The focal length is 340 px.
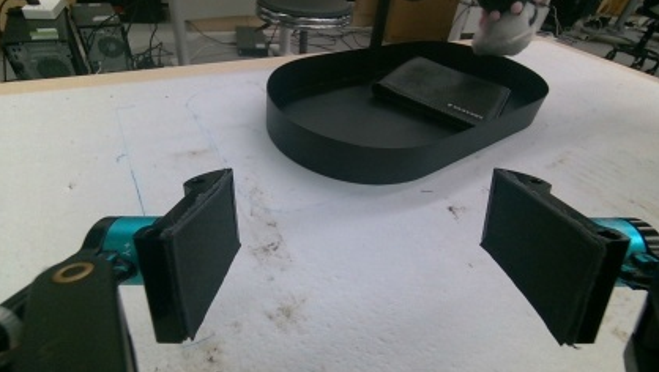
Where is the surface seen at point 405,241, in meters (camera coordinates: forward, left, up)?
(0.198, -0.044, -0.032)

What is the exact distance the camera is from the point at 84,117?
0.856 ft

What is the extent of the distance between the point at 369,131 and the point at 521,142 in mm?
143

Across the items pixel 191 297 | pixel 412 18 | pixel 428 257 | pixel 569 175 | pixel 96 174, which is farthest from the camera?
pixel 412 18

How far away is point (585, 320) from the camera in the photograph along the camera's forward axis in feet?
0.23

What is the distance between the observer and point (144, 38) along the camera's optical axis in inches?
75.13

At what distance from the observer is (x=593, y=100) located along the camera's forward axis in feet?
1.37

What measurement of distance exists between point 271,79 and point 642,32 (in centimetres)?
380.7

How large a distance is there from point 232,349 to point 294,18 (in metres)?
1.01

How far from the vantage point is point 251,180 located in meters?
0.23

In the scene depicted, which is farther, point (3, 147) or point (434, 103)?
point (434, 103)

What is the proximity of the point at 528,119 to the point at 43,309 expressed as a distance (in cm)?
36.5

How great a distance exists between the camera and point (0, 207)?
0.19m

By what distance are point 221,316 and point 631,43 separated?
380.1 centimetres

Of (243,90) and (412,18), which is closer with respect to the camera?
(243,90)

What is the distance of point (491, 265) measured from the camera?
0.19 metres

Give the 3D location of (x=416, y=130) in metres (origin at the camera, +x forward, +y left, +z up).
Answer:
(0.297, -0.076, 0.049)

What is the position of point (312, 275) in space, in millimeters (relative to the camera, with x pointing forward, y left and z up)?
(174, 8, -45)

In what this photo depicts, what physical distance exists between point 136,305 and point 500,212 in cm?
14.7

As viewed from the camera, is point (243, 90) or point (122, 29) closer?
point (243, 90)

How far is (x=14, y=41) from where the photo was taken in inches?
43.90

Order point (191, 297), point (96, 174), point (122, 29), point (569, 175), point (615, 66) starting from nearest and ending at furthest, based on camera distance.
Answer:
point (191, 297) < point (96, 174) < point (569, 175) < point (615, 66) < point (122, 29)

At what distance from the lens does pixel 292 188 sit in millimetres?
224
